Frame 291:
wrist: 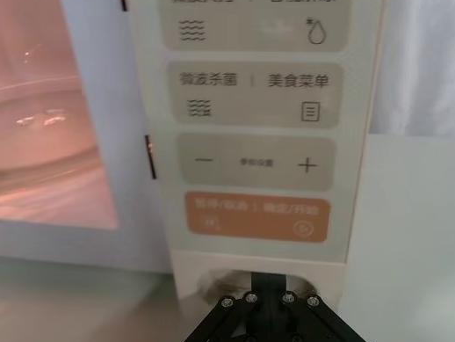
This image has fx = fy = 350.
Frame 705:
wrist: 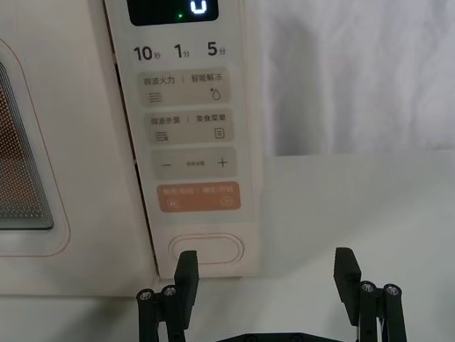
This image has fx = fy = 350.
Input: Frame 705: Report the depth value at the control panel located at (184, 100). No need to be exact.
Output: 0.22 metres
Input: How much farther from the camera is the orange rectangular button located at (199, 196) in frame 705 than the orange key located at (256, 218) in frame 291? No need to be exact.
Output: 0.11 metres
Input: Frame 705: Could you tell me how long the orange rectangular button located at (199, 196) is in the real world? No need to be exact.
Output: 0.06 metres
